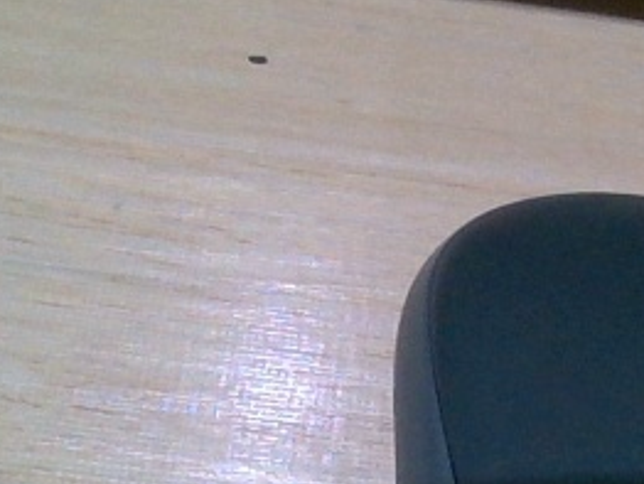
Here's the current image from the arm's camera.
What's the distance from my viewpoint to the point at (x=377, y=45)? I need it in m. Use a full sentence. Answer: The camera's distance to the point at (x=377, y=45) comes out to 0.145 metres.
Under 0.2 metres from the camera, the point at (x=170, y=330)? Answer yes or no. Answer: Yes
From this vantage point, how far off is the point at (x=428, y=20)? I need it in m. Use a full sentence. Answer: The point at (x=428, y=20) is at a depth of 0.147 metres.
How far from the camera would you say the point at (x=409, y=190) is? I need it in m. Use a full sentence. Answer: Seen from the camera, the point at (x=409, y=190) lies at a depth of 0.133 metres.
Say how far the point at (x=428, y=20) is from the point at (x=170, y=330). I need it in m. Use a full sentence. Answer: The actual distance between the point at (x=428, y=20) and the point at (x=170, y=330) is close to 0.059 metres.
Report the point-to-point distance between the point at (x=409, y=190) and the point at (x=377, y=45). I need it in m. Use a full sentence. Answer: The point at (x=377, y=45) lies at a distance from the point at (x=409, y=190) of about 0.024 metres.
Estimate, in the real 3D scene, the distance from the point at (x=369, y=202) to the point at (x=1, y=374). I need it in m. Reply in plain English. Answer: Straight-line distance, the point at (x=369, y=202) to the point at (x=1, y=374): 0.051 metres.
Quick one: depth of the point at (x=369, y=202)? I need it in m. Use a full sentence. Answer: In camera coordinates, the point at (x=369, y=202) has a depth of 0.133 metres.
